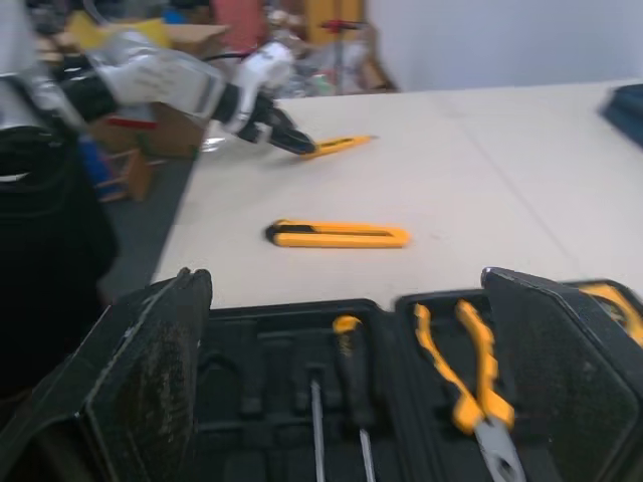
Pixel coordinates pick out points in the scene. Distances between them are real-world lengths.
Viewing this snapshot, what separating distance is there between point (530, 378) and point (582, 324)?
1.9 cm

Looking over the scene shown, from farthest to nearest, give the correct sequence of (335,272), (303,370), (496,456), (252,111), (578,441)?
1. (252,111)
2. (335,272)
3. (303,370)
4. (496,456)
5. (578,441)

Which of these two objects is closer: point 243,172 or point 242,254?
point 242,254

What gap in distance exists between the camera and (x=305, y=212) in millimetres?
431

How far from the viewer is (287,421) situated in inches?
9.65

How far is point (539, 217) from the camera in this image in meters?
0.422

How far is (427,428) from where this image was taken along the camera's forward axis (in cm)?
22.9

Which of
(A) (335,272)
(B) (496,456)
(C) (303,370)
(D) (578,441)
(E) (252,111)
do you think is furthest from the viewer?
(E) (252,111)

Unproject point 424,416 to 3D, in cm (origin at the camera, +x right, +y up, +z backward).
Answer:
(6.2, -10.4, -23.4)

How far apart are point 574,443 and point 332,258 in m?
0.313

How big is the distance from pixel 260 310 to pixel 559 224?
0.325 m

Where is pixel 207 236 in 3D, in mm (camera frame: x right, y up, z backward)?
(-117, 6, -404)

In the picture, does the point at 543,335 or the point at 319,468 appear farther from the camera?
the point at 319,468

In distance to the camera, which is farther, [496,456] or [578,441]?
[496,456]

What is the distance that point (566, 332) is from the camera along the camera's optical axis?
0.068m

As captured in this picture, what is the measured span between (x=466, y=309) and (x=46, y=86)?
1.329ft

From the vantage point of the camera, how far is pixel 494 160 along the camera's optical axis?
520 mm

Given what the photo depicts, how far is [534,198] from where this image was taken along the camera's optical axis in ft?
1.481

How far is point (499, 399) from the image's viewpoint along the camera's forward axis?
0.783 feet

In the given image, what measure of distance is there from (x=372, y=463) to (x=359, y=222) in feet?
0.805

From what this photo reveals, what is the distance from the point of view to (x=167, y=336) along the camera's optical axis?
0.071 metres

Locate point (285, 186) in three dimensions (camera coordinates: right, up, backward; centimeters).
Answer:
(-4.3, 6.7, -46.8)

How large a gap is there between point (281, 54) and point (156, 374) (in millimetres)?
484
